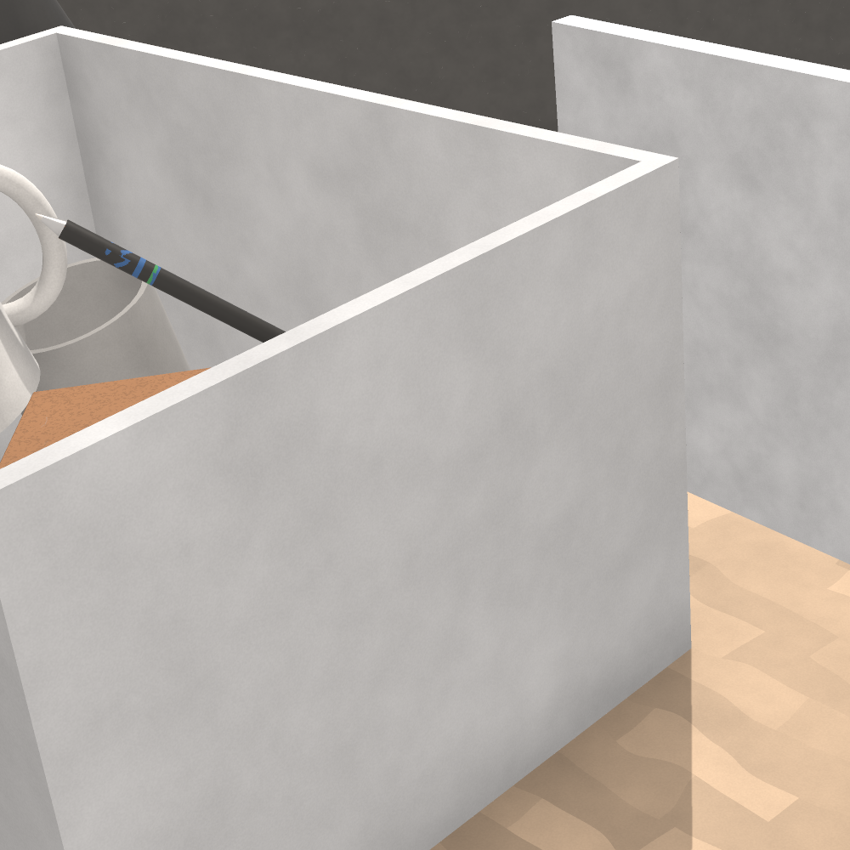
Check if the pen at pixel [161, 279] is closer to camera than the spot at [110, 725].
No
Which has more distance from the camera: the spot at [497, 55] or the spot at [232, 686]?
The spot at [497, 55]
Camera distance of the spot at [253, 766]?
55.3 centimeters
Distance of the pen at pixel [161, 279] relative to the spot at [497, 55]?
337.8 centimeters
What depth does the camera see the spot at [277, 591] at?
53.8 centimeters
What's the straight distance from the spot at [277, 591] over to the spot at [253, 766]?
6.1 centimeters
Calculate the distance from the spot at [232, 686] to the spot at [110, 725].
4.6 centimeters
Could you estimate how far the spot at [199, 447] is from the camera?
49.8 centimeters
